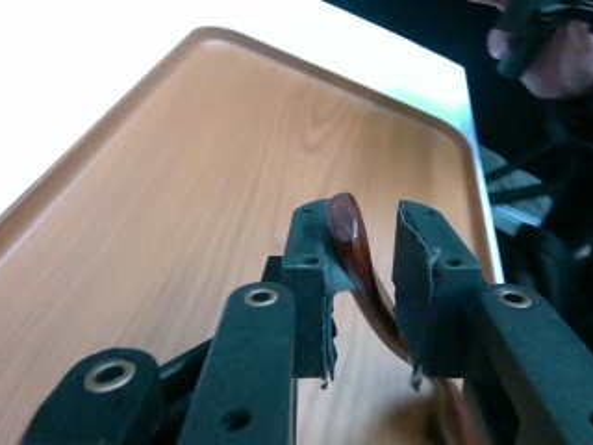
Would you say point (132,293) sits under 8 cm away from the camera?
no
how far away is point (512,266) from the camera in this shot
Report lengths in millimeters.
329 mm
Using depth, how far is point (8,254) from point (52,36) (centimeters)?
19.2 cm
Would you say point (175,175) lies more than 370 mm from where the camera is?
no
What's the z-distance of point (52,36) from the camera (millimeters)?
300 mm
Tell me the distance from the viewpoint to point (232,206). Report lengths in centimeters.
24.4 cm
